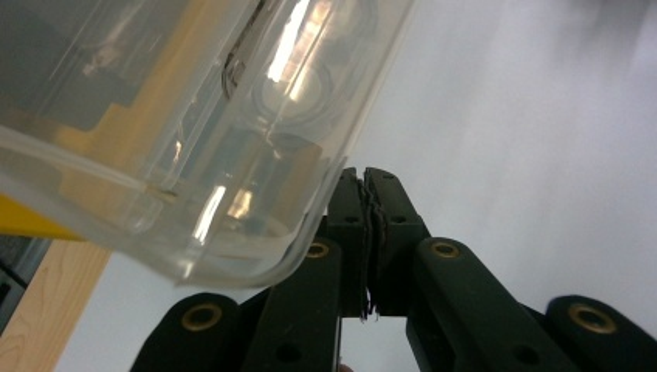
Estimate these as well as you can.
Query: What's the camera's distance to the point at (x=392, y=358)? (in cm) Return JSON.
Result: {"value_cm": 29.2}
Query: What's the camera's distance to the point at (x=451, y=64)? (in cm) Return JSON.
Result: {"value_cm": 35.6}
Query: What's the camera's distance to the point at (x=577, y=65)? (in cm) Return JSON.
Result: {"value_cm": 33.8}
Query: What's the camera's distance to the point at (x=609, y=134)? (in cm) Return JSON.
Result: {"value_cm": 31.7}
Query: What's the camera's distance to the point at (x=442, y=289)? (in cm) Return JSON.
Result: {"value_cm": 6.2}
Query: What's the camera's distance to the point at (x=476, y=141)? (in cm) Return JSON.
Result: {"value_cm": 33.1}
